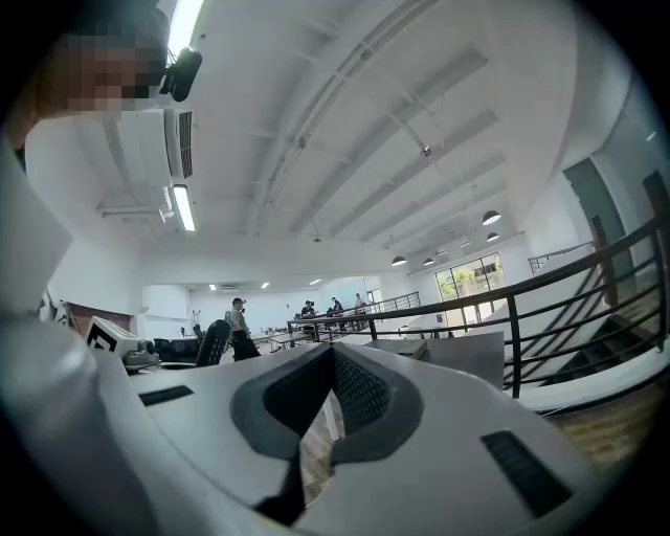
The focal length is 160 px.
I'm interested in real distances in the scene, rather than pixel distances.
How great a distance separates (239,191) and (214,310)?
627.6 cm

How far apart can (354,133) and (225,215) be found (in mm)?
3341

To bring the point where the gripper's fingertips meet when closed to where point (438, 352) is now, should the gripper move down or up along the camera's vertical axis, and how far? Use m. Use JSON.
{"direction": "down", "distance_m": 0.526}

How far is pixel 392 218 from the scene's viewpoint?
5443mm

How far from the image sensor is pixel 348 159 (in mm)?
2738

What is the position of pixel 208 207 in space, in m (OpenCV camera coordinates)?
(-2.808, -1.325, 2.916)

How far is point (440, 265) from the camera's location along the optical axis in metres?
6.225

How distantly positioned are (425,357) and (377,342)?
2.508ft

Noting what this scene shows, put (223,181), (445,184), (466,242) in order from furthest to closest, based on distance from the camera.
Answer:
(466,242)
(445,184)
(223,181)

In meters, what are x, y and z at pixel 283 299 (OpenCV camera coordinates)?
(-2.032, 1.348, 6.167)

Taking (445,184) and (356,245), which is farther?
(356,245)

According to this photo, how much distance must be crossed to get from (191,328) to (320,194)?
8.376 m

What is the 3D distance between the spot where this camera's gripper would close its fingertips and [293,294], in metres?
6.528

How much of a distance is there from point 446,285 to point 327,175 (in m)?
6.561

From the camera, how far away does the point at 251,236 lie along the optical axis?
431.3 cm

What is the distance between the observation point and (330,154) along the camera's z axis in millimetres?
2533

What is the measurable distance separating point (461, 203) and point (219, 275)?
798.4cm

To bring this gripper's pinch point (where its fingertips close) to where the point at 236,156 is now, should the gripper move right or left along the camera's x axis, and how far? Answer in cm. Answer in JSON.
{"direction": "left", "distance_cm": 160.5}

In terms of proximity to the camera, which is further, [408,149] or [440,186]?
[440,186]

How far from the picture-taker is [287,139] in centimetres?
186.7

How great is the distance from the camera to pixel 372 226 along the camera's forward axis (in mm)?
5893

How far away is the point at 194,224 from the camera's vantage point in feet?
7.718

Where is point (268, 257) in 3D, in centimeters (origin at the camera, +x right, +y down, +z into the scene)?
(-195.3, -28.7, 456.4)

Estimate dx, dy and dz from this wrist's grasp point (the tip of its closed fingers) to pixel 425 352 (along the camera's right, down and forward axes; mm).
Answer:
(668, 564, 861)

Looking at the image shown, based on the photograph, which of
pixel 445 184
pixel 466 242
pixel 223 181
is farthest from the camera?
pixel 466 242

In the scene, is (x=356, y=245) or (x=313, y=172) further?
(x=356, y=245)

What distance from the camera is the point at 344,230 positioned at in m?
5.900
